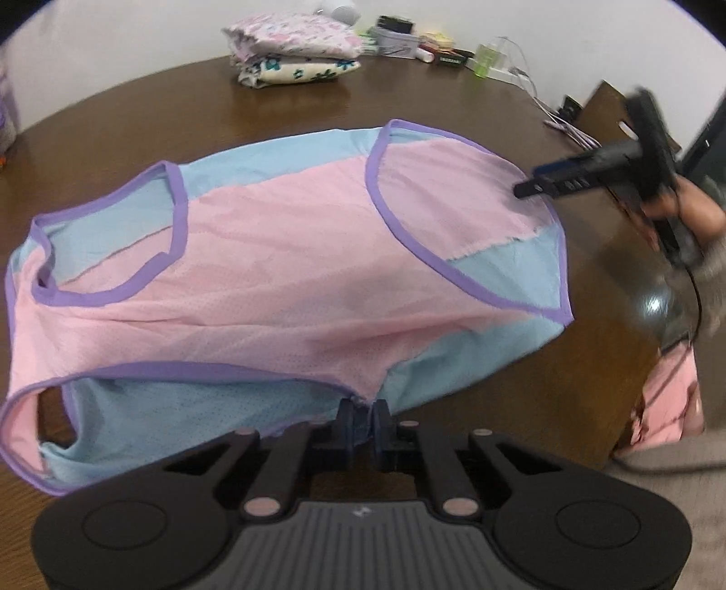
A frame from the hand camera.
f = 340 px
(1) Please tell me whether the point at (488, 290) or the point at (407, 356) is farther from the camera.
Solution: the point at (488, 290)
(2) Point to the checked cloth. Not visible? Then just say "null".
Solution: null
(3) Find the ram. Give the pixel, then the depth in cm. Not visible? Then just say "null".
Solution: null
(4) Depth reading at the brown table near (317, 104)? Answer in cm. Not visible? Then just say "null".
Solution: 36.3 centimetres
